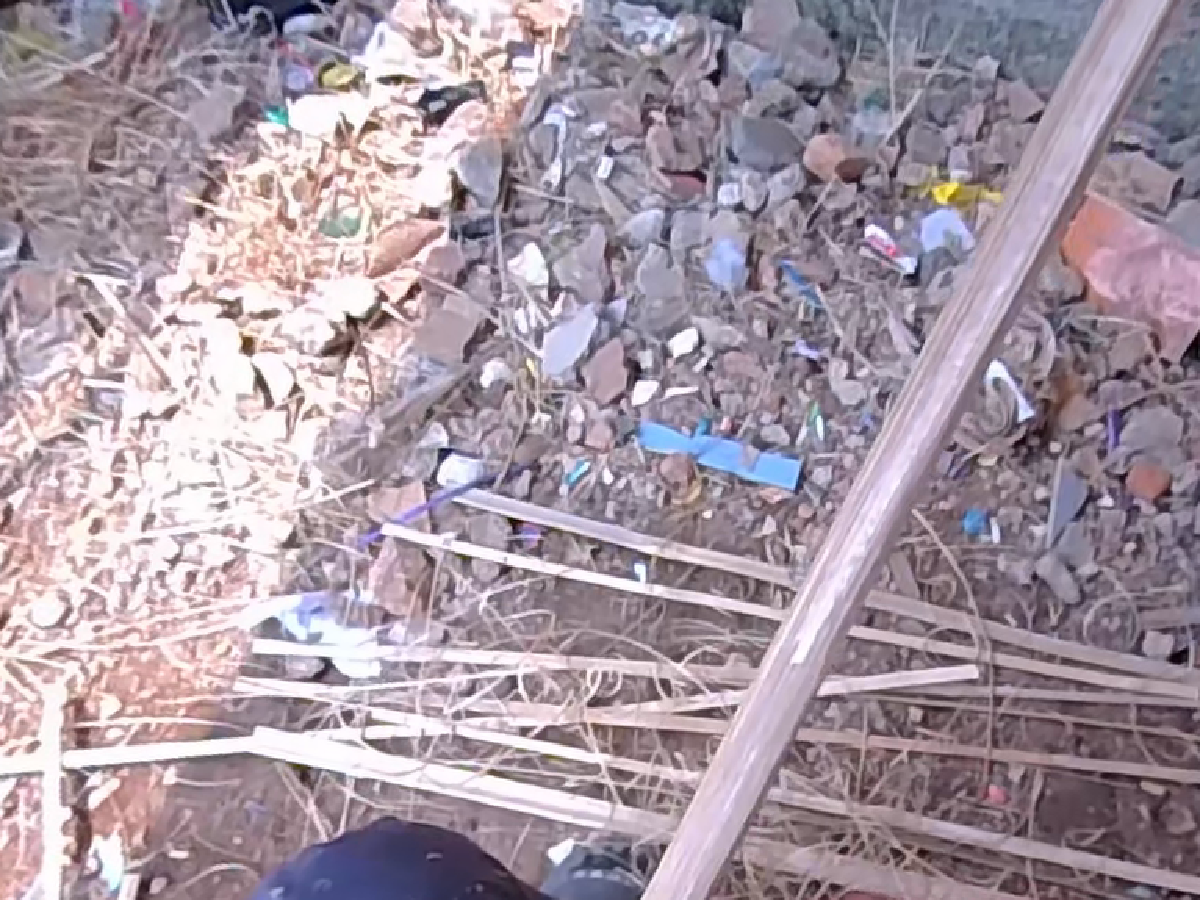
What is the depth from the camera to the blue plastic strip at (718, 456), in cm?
114.1
